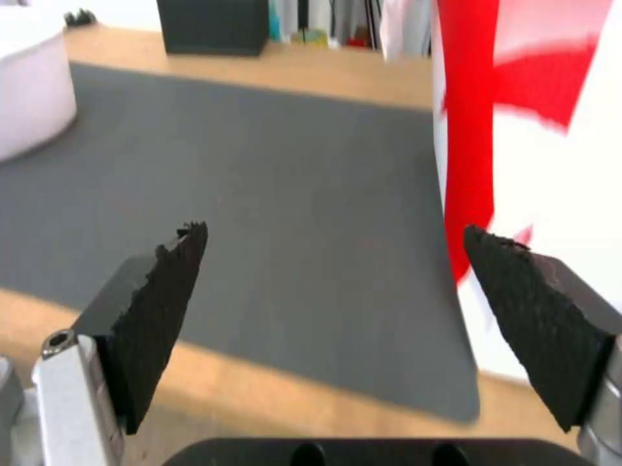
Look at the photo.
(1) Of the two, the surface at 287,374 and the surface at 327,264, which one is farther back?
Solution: the surface at 327,264
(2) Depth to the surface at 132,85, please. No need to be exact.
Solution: ~48cm
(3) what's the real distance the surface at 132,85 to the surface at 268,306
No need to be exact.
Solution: ~40cm
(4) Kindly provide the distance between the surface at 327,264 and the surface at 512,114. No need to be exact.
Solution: ~15cm
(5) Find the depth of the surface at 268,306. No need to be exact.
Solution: ~24cm
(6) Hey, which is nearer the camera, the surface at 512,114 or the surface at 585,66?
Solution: the surface at 585,66
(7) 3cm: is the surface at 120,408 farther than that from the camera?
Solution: yes
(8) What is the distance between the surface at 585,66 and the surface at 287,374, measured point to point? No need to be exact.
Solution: ~20cm
